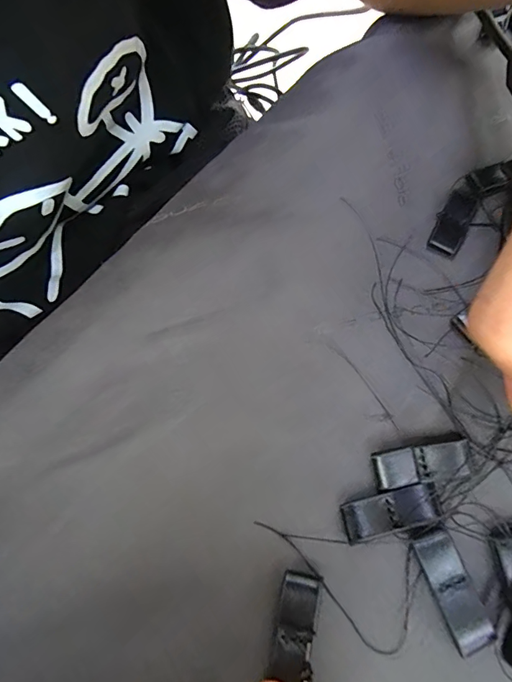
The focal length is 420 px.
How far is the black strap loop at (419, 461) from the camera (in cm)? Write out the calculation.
Opposite edges: (374, 472), (467, 458)
True span ≈ 2.8 cm
Span in pixels = √((467 - 374)² + (472 - 458)²) = 94 px
Distance from the camera = focal length · true span / span in pixels = 420 · 2.8 / 94 = 12.5 cm
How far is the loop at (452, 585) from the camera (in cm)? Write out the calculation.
Opposite edges: (425, 533), (480, 650)
True span ≈ 3.5 cm
Span in pixels = √((480 - 425)² + (650 - 533)²) = 129 px
Distance from the camera = focal length · true span / span in pixels = 420 · 3.5 / 129 = 11.4 cm
